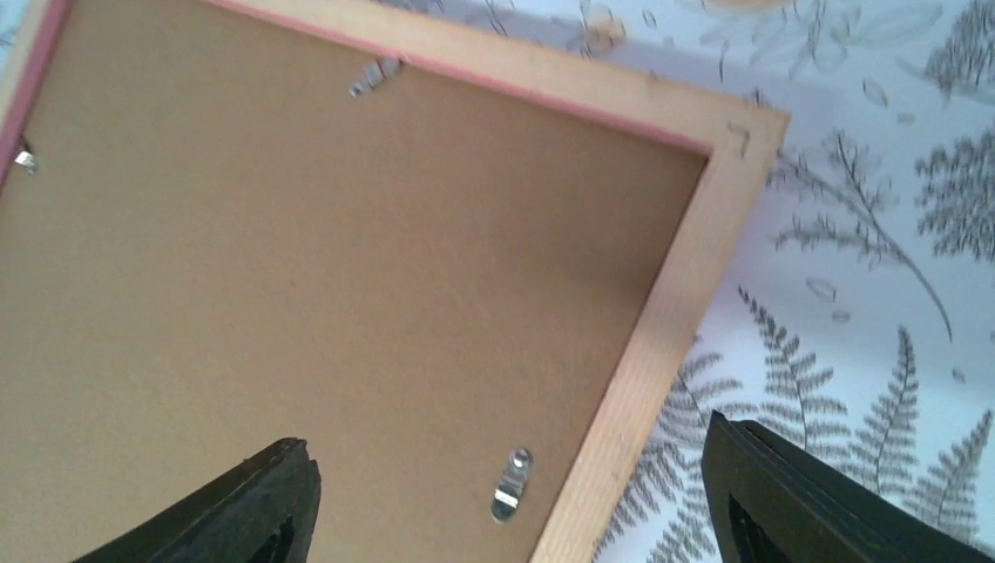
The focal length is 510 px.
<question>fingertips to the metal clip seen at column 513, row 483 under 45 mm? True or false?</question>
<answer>False</answer>
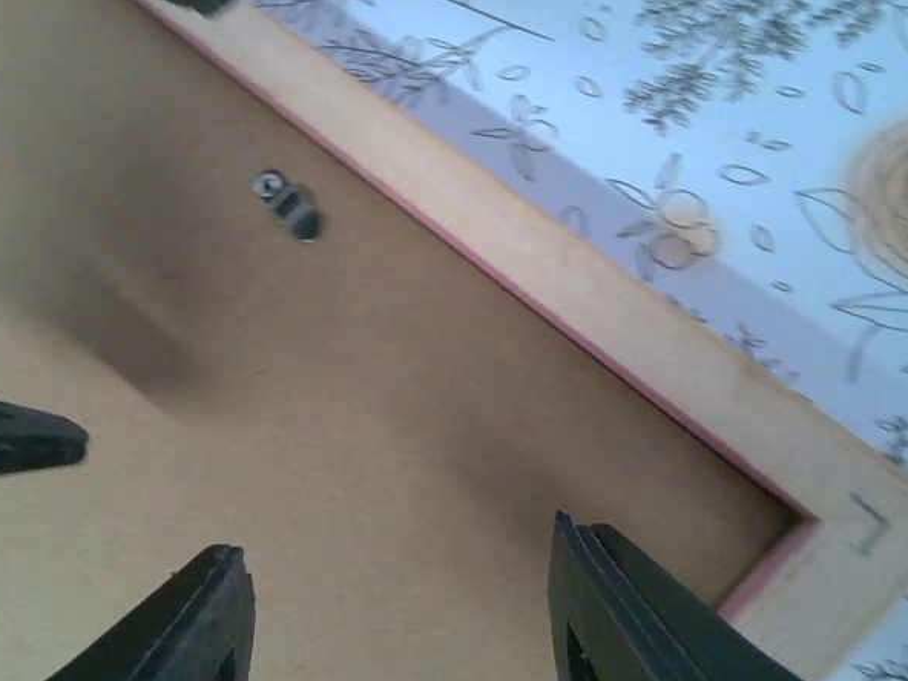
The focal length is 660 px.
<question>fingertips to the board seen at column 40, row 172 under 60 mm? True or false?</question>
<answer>False</answer>
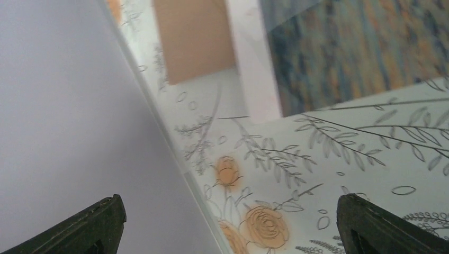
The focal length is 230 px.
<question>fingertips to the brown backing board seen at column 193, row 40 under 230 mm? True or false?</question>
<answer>True</answer>
